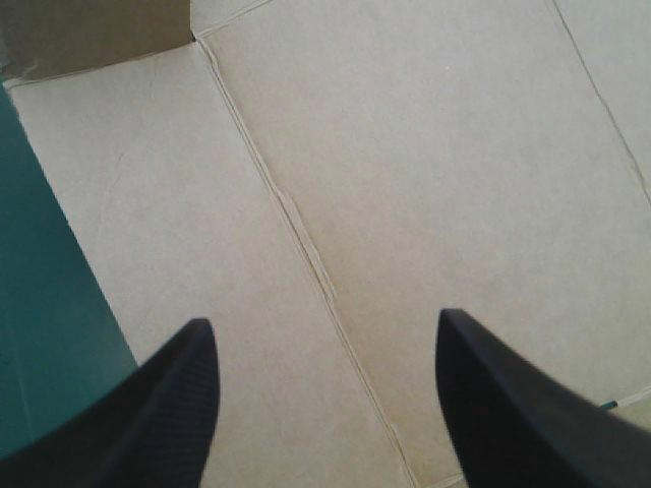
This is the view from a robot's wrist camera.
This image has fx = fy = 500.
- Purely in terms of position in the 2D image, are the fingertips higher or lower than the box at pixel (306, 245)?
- In the 2D image, the fingertips appear lower than the box at pixel (306, 245).
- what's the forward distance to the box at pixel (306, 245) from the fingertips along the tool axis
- It's 15.7 centimetres.
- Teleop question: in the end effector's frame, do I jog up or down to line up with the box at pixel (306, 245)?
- It's down.
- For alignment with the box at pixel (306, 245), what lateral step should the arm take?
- It comes to 0.9 centimetres left.
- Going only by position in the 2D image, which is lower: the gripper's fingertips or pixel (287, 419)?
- In the 2D image, pixel (287, 419) appears lower than the gripper's fingertips.
